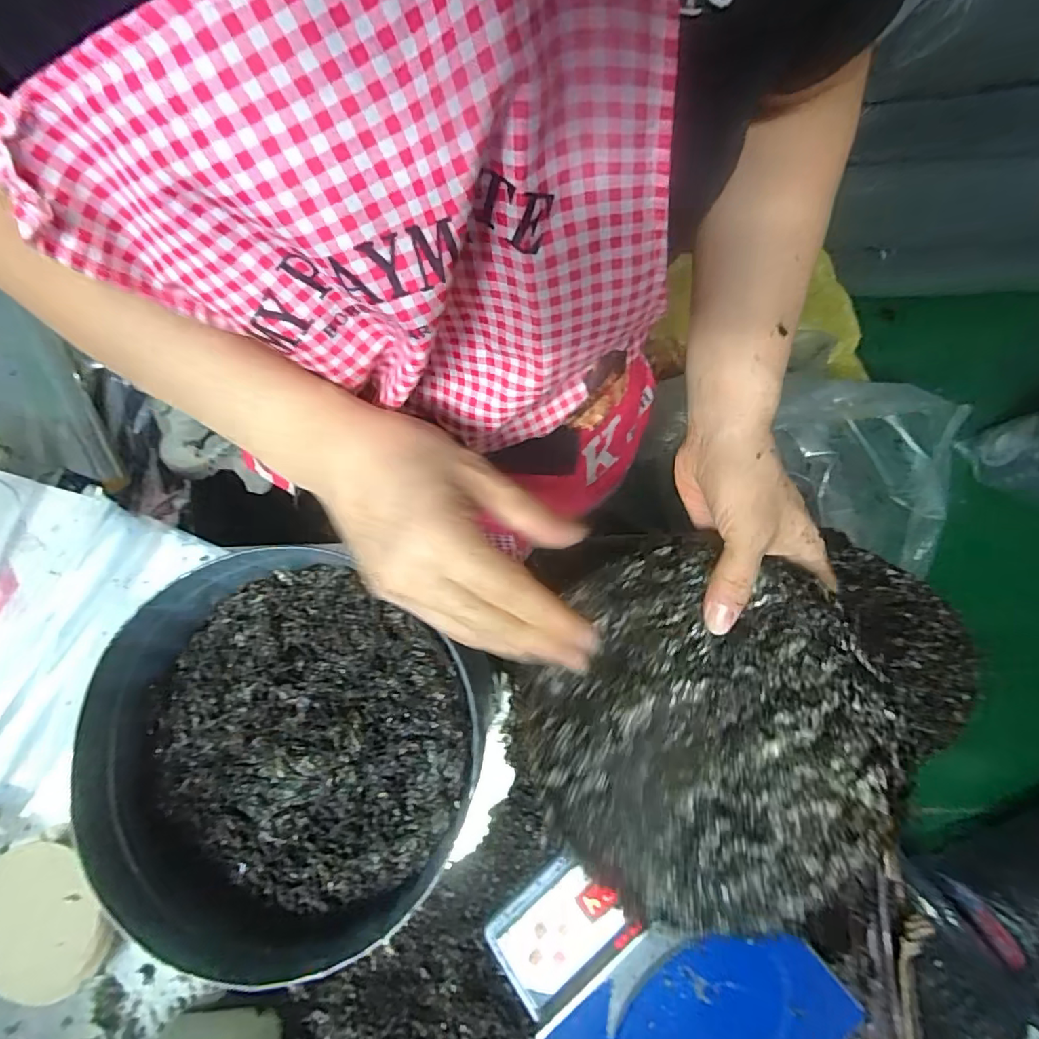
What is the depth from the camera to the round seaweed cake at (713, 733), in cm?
30.9
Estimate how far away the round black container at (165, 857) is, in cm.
32.6
